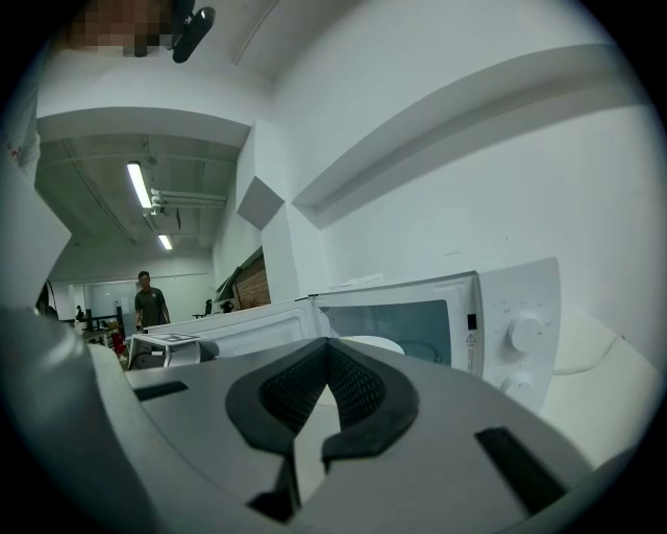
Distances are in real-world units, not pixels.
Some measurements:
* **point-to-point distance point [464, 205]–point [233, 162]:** 2.927 meters
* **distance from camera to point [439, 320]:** 0.395 meters
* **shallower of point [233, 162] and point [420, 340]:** point [420, 340]
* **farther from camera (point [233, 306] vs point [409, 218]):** point [233, 306]
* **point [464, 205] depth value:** 0.394 meters
